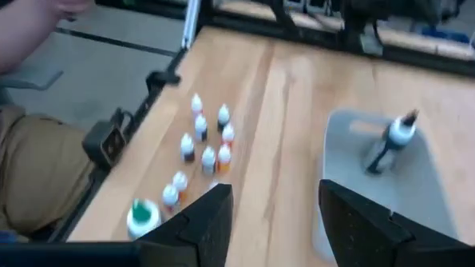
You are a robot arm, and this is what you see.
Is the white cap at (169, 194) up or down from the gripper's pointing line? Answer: The gripper should go down.
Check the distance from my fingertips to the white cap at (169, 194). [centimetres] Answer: 22.6cm from the fingertips.
